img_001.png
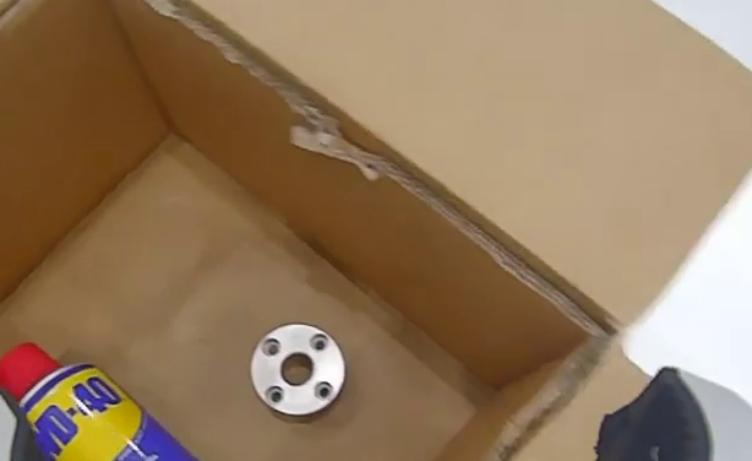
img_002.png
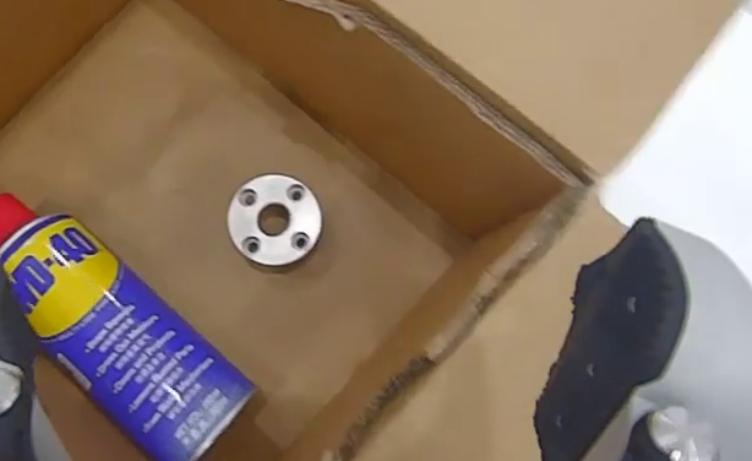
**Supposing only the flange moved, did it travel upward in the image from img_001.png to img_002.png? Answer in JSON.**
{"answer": "yes"}

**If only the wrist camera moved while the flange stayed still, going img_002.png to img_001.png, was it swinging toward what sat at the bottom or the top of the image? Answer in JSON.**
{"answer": "the top"}

